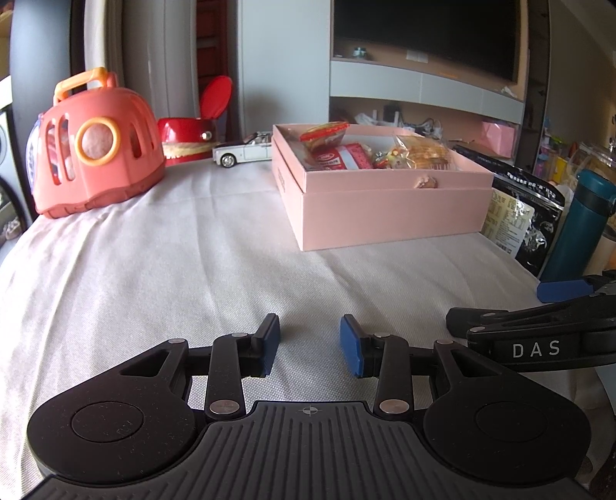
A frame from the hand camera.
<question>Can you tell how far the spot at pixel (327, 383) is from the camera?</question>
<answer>13.7 centimeters.</answer>
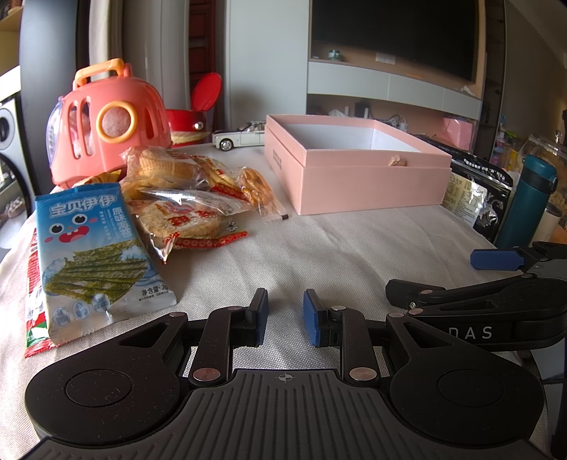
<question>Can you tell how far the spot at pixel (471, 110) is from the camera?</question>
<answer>173.2 centimeters.</answer>
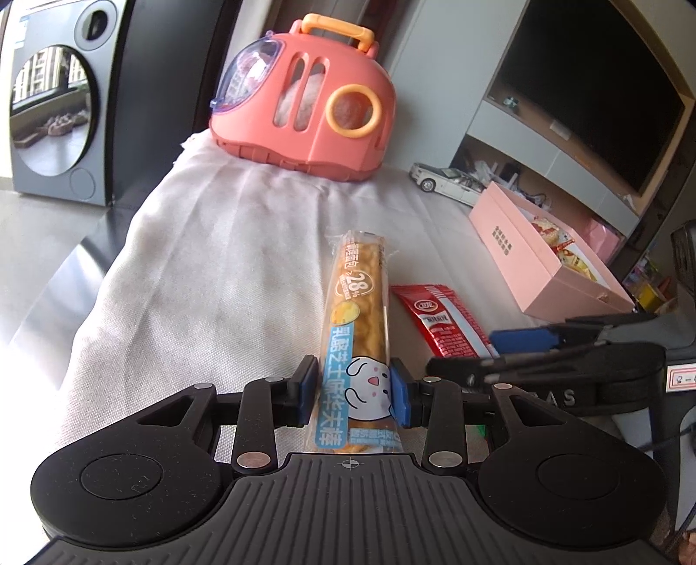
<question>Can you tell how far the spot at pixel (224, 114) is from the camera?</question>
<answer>30.0 centimeters.</answer>
